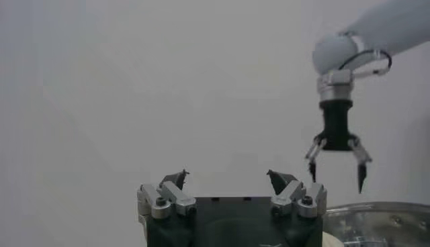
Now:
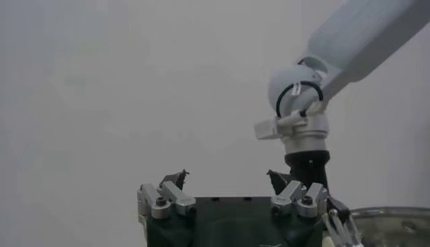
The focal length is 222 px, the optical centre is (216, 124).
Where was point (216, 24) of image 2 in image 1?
[214, 21]
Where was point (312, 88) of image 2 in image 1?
moved
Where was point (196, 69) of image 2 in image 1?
[194, 66]
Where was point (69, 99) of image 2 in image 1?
[67, 94]
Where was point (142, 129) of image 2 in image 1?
[139, 125]
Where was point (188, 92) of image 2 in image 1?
[186, 89]
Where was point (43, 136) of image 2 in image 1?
[40, 131]
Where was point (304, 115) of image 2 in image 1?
moved
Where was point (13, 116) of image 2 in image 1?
[10, 111]
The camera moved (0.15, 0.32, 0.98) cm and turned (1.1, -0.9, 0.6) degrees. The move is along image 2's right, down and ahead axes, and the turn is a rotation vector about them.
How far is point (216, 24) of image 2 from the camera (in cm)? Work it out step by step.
Same point in image 1: (214, 21)
Lens distortion: small
Corrected for the turn = (214, 21) rotated by (-1.1, 0.9, -0.6) degrees = (216, 26)
Shift in y = 26 - 24 = 2 px, too small to triangulate
Depth ~ 71.1 cm
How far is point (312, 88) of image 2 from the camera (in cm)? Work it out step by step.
Same point in image 1: it moved, so can't triangulate
Depth ~ 31.6 cm
